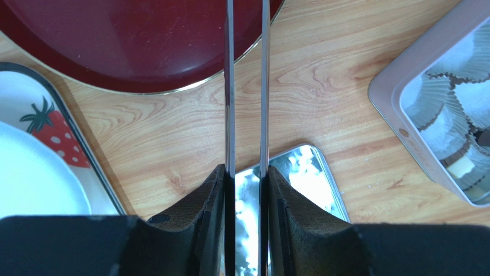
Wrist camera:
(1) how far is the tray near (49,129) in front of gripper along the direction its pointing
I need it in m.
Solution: around 0.100 m
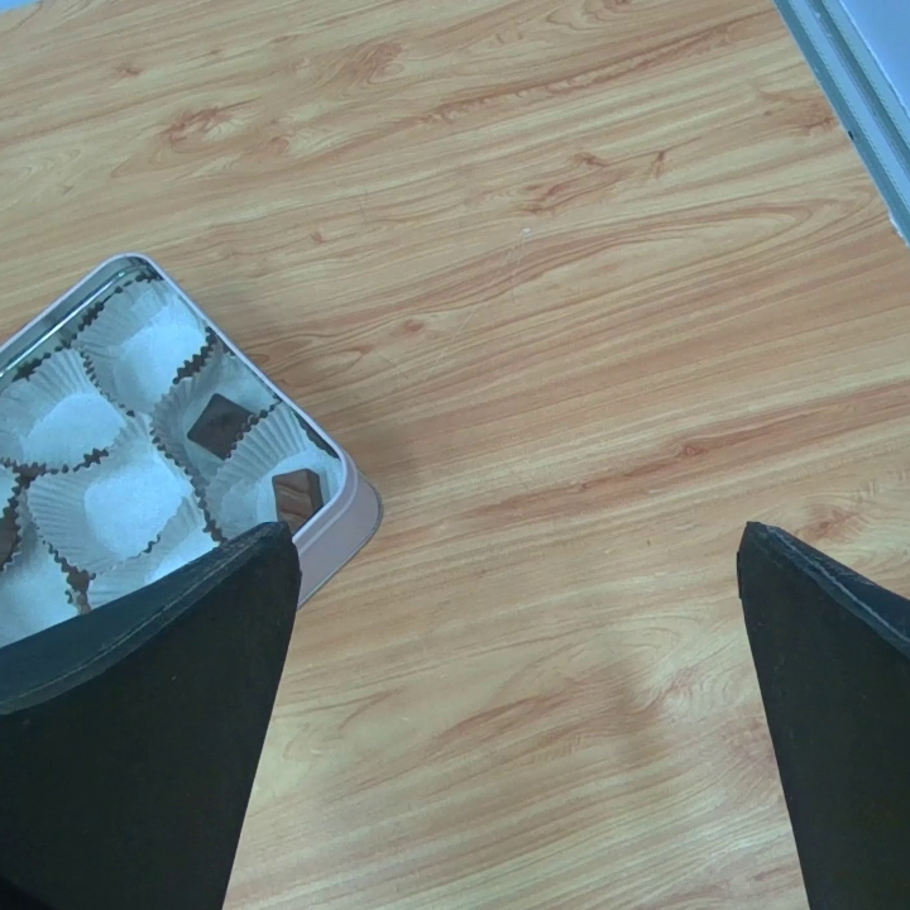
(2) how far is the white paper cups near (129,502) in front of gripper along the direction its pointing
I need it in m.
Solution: around 0.142 m
